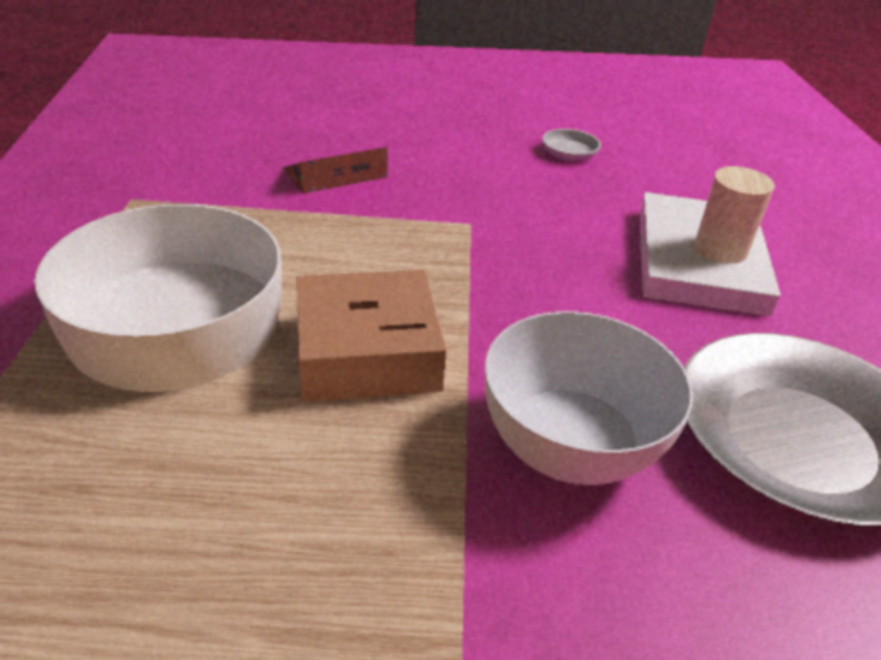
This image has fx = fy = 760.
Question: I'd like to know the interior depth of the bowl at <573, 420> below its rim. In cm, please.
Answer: About 4.5 centimetres.

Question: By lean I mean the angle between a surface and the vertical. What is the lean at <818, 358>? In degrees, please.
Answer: About 60 degrees.

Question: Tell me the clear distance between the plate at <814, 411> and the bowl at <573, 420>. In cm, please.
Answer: About 1.4 centimetres.

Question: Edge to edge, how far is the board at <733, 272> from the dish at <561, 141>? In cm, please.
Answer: About 8.8 centimetres.

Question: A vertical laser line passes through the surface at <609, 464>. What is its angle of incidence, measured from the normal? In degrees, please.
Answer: About 82 degrees.

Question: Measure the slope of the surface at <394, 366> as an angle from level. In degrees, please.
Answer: About 90 degrees.

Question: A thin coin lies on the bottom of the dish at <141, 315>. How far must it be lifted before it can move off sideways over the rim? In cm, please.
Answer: About 4.4 centimetres.

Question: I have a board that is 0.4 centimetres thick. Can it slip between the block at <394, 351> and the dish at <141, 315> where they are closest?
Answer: Yep.

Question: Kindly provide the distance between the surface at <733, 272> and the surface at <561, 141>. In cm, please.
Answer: About 25.4 centimetres.

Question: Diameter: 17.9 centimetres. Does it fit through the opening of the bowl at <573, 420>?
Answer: Nope.

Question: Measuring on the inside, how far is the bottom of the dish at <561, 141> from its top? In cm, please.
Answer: About 0.9 centimetres.

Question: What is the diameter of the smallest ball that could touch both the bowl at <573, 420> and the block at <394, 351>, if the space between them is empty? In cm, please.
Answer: About 2.9 centimetres.

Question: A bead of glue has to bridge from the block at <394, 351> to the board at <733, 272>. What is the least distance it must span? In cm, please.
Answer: About 16.0 centimetres.

